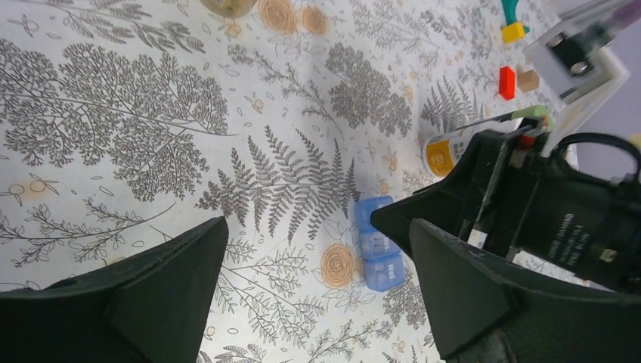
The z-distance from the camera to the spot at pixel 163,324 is 4 inches.
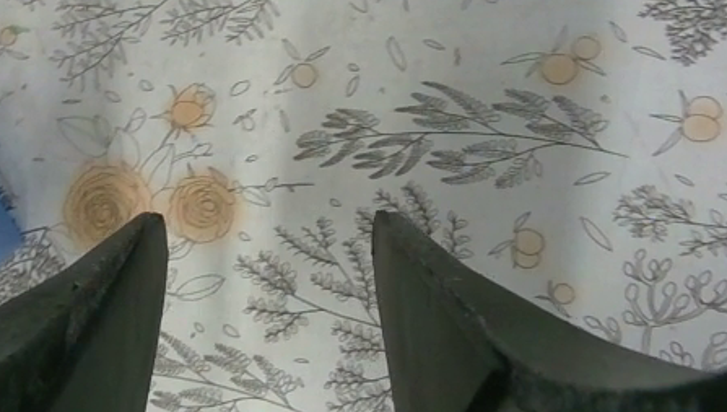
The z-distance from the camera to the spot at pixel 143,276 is 5 inches.
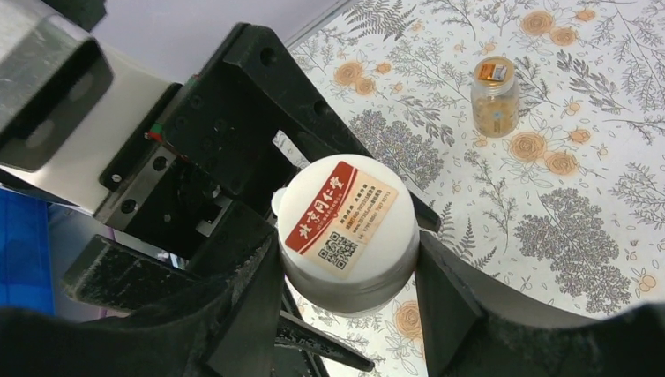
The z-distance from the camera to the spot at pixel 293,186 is 4 inches.
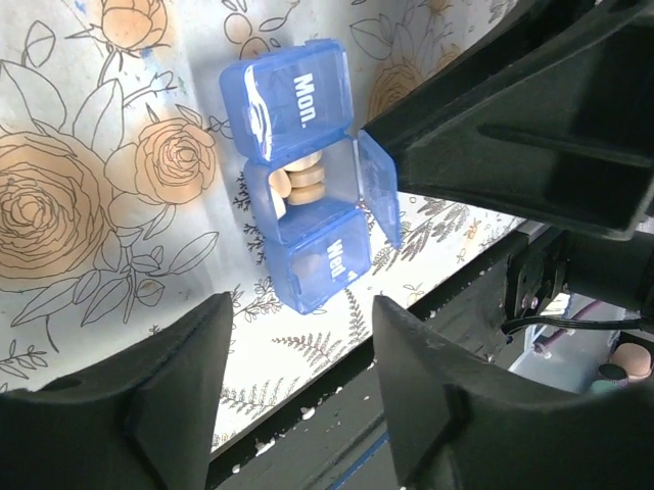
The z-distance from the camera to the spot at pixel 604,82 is 5 inches.
